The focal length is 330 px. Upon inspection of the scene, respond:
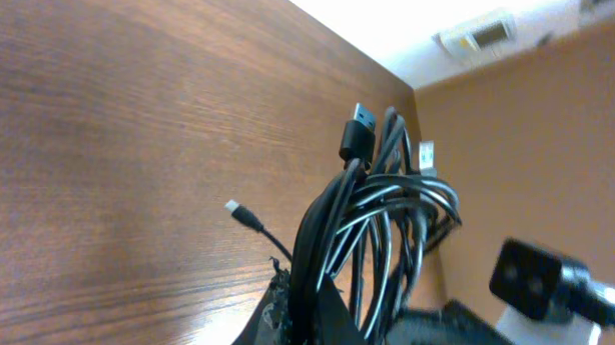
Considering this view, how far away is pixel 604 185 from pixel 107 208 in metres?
0.88

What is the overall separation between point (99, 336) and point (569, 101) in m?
0.92

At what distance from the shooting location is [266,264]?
1.216 ft

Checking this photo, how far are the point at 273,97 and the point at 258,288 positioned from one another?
0.24 meters

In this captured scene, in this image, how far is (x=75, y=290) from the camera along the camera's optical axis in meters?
0.23

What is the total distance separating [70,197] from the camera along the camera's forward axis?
238 mm

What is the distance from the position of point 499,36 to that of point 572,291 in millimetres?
636

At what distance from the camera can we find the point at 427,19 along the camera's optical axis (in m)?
0.60

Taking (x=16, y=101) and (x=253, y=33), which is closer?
(x=16, y=101)

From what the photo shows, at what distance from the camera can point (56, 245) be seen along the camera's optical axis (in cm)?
22.5

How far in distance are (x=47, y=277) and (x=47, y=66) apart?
0.15m

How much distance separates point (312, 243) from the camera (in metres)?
0.09

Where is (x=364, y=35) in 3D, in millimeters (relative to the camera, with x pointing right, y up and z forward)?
(109, 266, 630)

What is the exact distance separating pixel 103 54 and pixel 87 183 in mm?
113

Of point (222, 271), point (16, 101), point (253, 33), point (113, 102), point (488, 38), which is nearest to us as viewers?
point (16, 101)

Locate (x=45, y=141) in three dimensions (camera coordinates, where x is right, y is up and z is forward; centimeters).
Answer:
(-18.8, 2.2, 23.3)

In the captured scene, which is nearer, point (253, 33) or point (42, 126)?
point (42, 126)

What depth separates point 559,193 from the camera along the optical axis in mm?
714

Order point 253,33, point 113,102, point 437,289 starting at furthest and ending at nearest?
point 437,289, point 253,33, point 113,102

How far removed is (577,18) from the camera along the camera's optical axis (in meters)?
0.66

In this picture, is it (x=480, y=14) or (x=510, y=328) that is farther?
(x=480, y=14)

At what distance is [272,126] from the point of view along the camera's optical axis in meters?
0.42

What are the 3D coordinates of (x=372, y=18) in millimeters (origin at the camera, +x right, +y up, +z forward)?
(115, 275, 580)
